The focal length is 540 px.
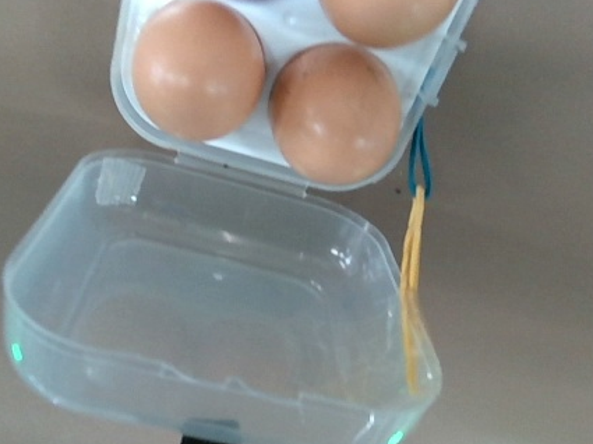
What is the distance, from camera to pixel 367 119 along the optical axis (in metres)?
0.172

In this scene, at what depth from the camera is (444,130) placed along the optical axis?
230 mm

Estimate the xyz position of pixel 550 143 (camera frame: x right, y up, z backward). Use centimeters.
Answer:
(10.6, 3.3, -23.8)

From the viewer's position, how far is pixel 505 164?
9.50 inches

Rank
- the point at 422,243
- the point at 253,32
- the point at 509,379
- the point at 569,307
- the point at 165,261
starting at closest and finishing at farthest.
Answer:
the point at 253,32, the point at 165,261, the point at 422,243, the point at 569,307, the point at 509,379

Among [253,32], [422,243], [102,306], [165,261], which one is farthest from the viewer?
[422,243]

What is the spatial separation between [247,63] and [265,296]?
0.098 meters

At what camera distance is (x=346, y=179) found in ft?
0.597

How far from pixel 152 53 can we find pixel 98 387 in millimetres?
97

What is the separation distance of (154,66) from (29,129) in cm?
8.9

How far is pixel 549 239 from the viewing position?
0.868 feet

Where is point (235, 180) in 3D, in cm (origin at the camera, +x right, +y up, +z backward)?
(-2.5, 1.6, -21.7)

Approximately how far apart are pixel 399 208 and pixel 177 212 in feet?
0.323

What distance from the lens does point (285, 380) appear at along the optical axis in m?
0.204

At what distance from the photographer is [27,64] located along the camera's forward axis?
0.204 meters

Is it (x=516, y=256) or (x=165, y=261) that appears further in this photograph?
(x=516, y=256)

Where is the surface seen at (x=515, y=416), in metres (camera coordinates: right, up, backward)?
(0.132, -0.118, -0.334)

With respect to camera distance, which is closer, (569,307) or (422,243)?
(422,243)

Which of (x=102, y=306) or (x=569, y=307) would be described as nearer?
(x=102, y=306)

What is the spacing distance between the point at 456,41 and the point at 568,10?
0.044 m

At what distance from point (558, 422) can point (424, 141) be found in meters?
0.217

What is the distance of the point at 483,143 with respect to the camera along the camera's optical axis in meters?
0.235

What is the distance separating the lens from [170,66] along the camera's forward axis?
0.527ft
